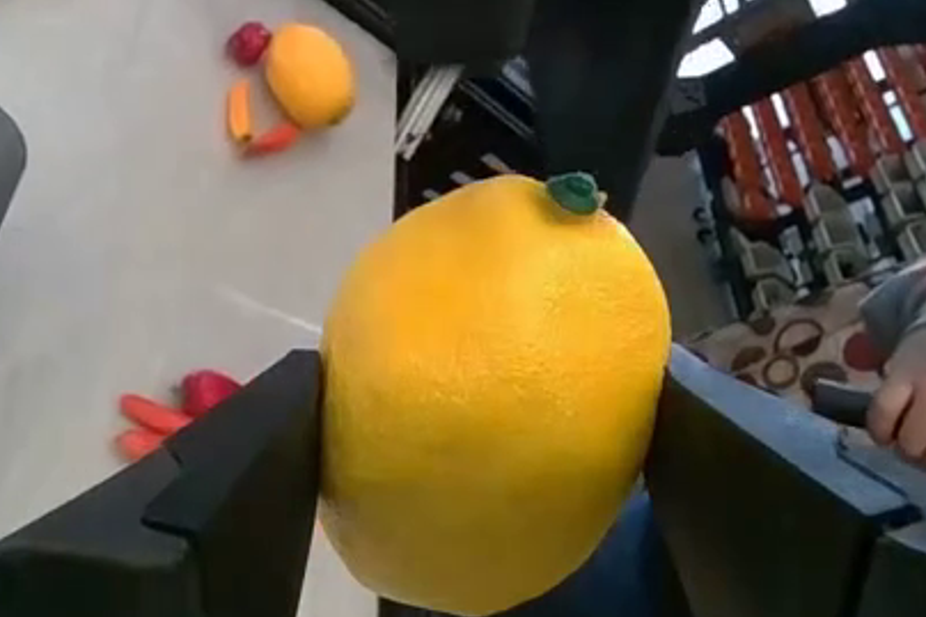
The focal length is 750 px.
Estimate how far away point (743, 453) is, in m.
0.07
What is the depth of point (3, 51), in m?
0.40
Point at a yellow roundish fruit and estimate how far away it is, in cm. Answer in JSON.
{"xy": [493, 391], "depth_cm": 8.6}
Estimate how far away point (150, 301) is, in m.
0.41
